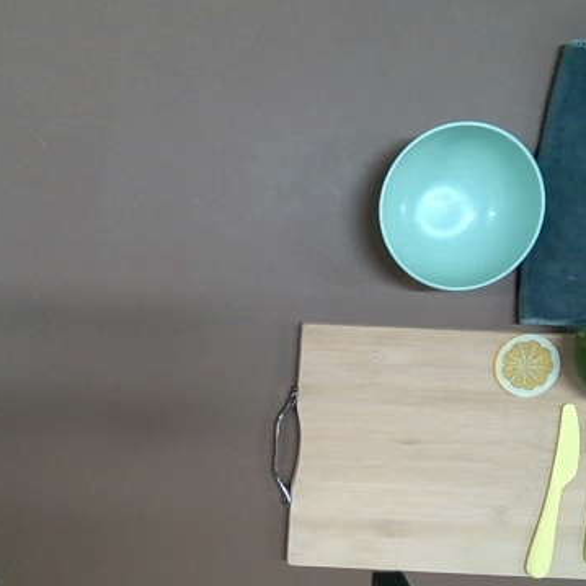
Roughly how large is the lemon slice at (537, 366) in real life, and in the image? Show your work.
Actual size ≈ 5.9 cm
Edge pixels: (495, 366), (560, 366)
Apparent size = 560 - 495 = 65 px
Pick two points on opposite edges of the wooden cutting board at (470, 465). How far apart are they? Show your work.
Actual size ≈ 23.4 cm
Edge pixels: (466, 571), (477, 332)
Apparent size = √((477 - 466)² + (571 - 332)²) = 239 px
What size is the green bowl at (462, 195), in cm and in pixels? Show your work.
Actual size ≈ 13.5 cm
Edge pixels: (461, 123), (461, 289)
Apparent size = 289 - 123 = 166 px
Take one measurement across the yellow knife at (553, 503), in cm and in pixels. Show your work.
Actual size ≈ 16.5 cm
Edge pixels: (536, 577), (575, 412)
Apparent size = √((575 - 536)² + (577 - 412)²) = 170 px
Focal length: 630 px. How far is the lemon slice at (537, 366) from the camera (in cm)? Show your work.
Depth = focal length × actual size / apparent size = 630 × 5.9 / 65 = 57.2 cm
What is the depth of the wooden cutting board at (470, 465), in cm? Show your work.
Depth = focal length × actual size / apparent size = 630 × 23.4 / 239 = 61.7 cm
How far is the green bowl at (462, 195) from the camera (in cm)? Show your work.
Depth = focal length × actual size / apparent size = 630 × 13.5 / 166 = 51.2 cm
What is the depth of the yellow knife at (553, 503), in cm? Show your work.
Depth = focal length × actual size / apparent size = 630 × 16.5 / 170 = 61.1 cm
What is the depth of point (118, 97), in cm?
54.8
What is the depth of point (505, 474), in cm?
59.0
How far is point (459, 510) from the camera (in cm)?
59.8
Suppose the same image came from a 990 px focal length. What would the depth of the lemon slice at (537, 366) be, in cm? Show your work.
Depth = focal length × actual size / apparent size = 990 × 5.9 / 65 = 89.9 cm
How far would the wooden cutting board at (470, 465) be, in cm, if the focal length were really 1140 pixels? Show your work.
Depth = focal length × actual size / apparent size = 1140 × 23.4 / 239 = 111.6 cm
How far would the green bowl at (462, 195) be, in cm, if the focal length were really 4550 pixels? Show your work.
Depth = focal length × actual size / apparent size = 4550 × 13.5 / 166 = 370.0 cm
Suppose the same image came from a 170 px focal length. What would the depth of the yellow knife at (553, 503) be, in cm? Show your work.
Depth = focal length × actual size / apparent size = 170 × 16.5 / 170 = 16.5 cm
